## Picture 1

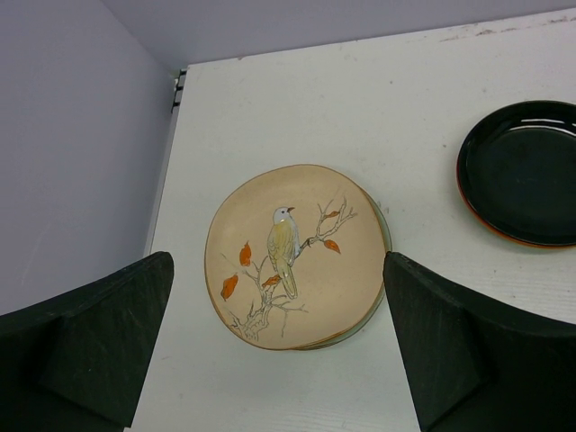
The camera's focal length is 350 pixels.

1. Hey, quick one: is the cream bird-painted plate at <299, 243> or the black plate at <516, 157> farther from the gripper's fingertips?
the black plate
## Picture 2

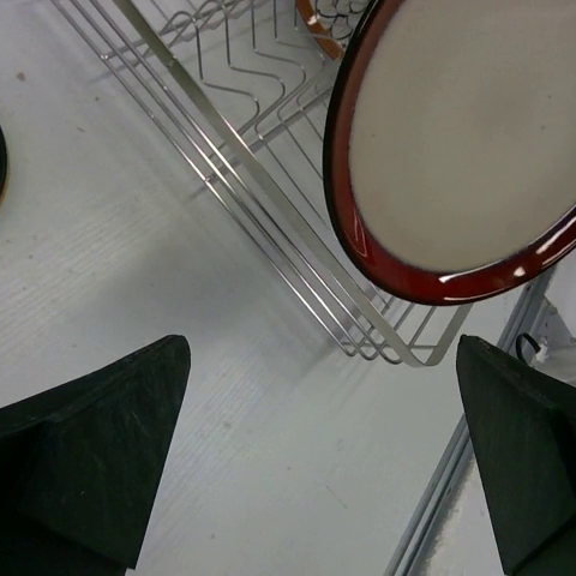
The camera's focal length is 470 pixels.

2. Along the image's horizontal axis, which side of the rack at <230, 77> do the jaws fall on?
right
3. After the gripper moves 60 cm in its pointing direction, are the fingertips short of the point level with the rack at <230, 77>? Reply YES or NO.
NO
